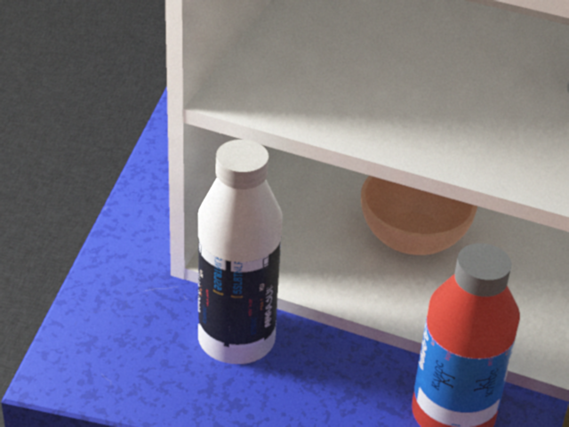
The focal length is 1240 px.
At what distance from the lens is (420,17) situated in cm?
85.2

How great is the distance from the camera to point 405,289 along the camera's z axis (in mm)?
841

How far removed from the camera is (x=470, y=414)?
73.9 centimetres

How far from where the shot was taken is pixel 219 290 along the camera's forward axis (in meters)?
0.757

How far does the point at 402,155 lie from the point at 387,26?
141 mm

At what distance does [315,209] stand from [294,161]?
0.187 feet

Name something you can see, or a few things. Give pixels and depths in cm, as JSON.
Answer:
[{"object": "bottle", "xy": [467, 342], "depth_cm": 70.0}]

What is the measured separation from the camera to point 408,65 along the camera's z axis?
2.648ft

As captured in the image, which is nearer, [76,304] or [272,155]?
[76,304]

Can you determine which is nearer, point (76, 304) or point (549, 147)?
point (549, 147)

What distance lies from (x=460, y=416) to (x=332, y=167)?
260 millimetres

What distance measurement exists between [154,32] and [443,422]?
183.9 cm

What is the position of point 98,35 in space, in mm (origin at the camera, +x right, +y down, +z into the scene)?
(-370, -354, 2468)

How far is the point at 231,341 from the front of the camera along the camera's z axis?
78.3 centimetres

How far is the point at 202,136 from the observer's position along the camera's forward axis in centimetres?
80.6

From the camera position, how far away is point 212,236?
73.3cm

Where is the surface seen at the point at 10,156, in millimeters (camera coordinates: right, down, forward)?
(-478, -100, 2165)

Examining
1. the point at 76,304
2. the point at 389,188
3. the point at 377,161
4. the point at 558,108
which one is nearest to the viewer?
the point at 377,161
